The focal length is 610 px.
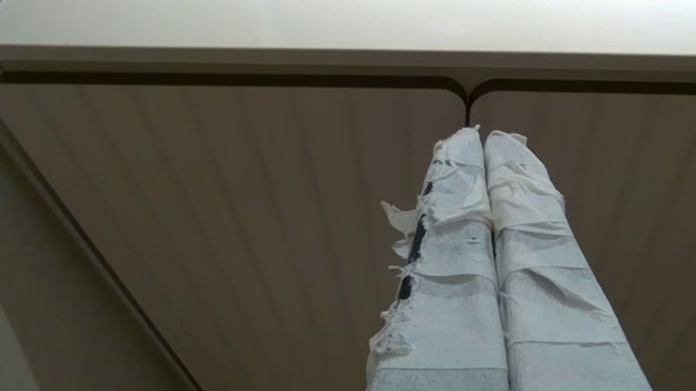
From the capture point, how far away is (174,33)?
1.668 ft

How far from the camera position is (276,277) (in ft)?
2.432

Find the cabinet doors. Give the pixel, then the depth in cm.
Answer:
[252, 239], 68.5 cm

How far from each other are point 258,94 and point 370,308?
356mm

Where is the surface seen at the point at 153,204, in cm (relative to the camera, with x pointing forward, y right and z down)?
(65.6, -19.5, 0.9)

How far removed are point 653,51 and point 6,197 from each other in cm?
63.3

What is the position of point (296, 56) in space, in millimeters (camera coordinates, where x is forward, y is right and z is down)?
(485, -38, -108)

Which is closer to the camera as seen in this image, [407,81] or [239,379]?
[407,81]

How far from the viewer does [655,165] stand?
51.6 cm

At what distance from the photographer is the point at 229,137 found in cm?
56.1

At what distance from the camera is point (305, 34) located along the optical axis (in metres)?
0.491

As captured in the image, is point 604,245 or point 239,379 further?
point 239,379

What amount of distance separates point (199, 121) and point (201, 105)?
0.019 metres

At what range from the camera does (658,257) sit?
0.617 meters

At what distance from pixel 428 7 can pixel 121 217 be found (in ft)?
1.294

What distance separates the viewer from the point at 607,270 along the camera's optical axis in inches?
25.49

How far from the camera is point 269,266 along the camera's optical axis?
2.375 feet

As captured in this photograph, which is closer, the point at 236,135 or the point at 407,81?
the point at 407,81
